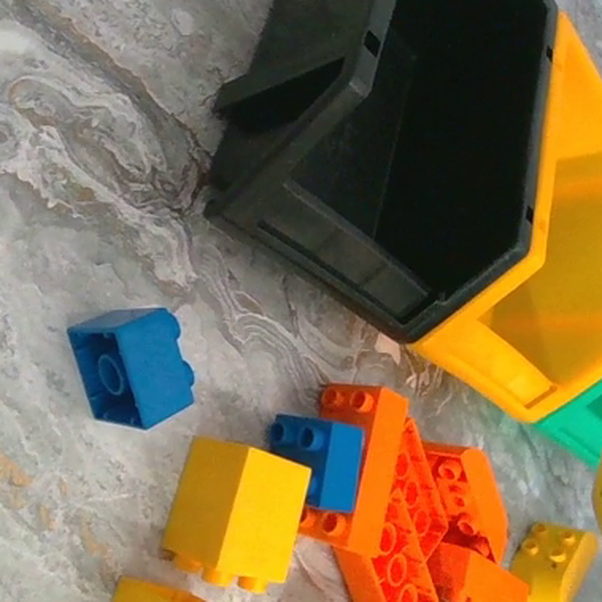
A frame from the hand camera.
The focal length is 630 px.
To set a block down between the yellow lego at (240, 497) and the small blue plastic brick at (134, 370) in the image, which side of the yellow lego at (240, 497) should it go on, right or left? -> Left
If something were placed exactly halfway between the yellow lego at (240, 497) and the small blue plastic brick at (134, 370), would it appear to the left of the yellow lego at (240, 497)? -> Yes
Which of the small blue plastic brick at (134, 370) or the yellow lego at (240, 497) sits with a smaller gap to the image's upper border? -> The small blue plastic brick
